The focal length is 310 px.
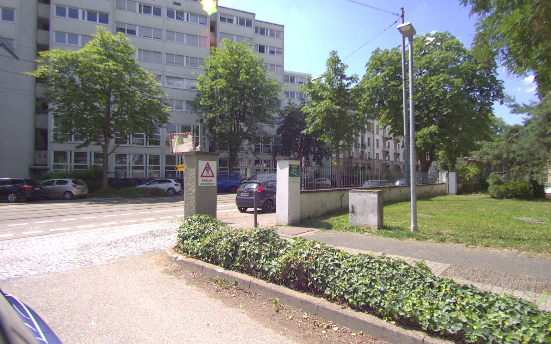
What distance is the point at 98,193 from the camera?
77.9 ft

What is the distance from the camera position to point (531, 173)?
1522cm

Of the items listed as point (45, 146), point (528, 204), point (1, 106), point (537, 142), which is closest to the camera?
point (528, 204)

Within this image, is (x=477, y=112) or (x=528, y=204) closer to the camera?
(x=528, y=204)

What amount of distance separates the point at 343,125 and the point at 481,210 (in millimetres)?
9554

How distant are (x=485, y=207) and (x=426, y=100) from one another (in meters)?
19.4

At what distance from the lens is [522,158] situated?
15.8m

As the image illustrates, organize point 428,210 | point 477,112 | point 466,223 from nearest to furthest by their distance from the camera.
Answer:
point 466,223
point 428,210
point 477,112

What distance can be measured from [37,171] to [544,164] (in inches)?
1620

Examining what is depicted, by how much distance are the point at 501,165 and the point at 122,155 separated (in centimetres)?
3557

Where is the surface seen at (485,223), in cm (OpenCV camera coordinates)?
(559, 133, 816)

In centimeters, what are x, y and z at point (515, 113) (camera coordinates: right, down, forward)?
(1351, -323, 1721)

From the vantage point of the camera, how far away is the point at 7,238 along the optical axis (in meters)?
8.33

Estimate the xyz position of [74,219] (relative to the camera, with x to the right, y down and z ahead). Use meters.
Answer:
(-7.51, 1.72, 11.43)

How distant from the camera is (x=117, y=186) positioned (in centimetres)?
2921

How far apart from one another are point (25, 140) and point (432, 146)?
38.0 meters

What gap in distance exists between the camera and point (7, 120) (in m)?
25.6

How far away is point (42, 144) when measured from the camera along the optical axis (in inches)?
1369

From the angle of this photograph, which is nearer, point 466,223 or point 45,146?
point 466,223

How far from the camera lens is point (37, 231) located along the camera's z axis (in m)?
9.23

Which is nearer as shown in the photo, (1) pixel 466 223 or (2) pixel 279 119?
(1) pixel 466 223

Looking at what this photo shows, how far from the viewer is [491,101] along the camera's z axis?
1185 inches

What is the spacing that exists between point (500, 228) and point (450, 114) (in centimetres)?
2615
